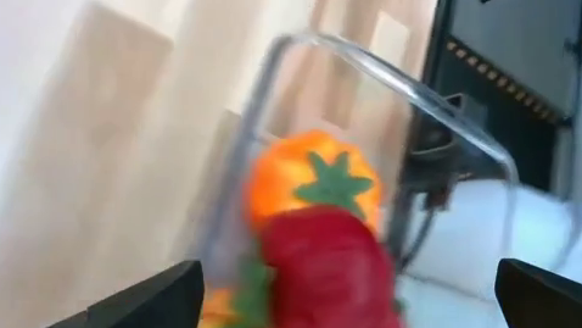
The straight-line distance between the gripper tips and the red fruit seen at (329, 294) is 51 mm.
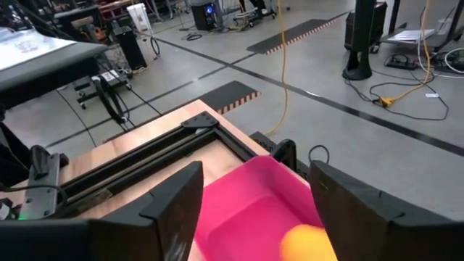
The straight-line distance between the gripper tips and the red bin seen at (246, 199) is 216 mm.
